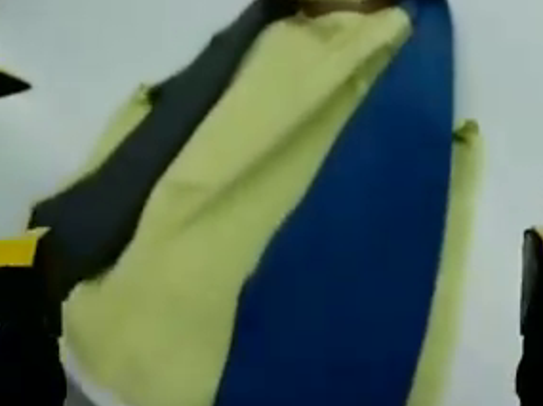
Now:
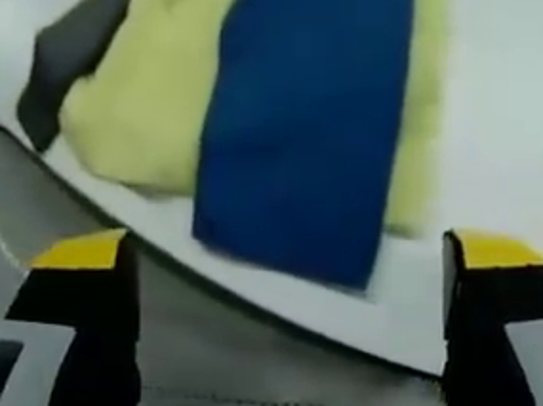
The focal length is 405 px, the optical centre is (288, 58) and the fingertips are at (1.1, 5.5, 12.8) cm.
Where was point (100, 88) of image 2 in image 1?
[105, 305]
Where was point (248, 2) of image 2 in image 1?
[268, 273]
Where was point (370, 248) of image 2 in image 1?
out of view
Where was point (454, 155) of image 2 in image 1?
out of view
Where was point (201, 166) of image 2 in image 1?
out of view
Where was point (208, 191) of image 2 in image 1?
out of view
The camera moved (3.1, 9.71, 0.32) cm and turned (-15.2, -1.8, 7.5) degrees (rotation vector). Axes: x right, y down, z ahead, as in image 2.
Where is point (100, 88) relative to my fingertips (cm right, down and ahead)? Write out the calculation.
Same point in image 1: (105, 305)
Lens distortion: too large to triangulate
Estimated depth ≈ 24.9 cm
Right of the camera ≈ -12.6 cm
Down from the camera ≈ 2.0 cm
Offset = (right, down, depth) − fingertips = (-12.6, 2.0, 24.9) − (1.1, 5.5, 12.8) = (-13.7, -3.5, 12.1) cm
Between the fingers? no
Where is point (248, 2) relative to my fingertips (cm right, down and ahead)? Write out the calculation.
Same point in image 1: (268, 273)
Lens distortion: too large to triangulate
Estimated depth ≈ 22.1 cm
Right of the camera = (x − centre x) × depth / focal length = (248 − 288) × 22.1 / 405 = -2.2 cm
Down from the camera = (y − centre y) × depth / focal length = (2 − 58) × 22.1 / 405 = -3.1 cm
Offset = (right, down, depth) − fingertips = (-2.2, -3.1, 22.1) − (1.1, 5.5, 12.8) = (-3.3, -8.6, 9.3) cm
Between the fingers? no
